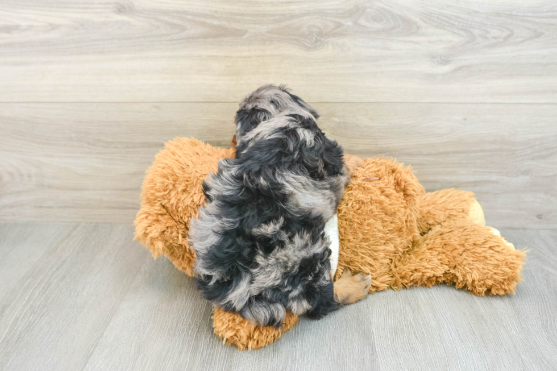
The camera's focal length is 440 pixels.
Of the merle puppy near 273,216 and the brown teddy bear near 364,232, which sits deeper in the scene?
the brown teddy bear
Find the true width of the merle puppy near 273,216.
14.4 cm
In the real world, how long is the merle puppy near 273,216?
26.6 cm
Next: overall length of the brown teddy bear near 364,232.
50.0 cm
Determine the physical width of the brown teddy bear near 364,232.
22.9 cm
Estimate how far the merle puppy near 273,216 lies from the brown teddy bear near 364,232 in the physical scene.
14.5 cm
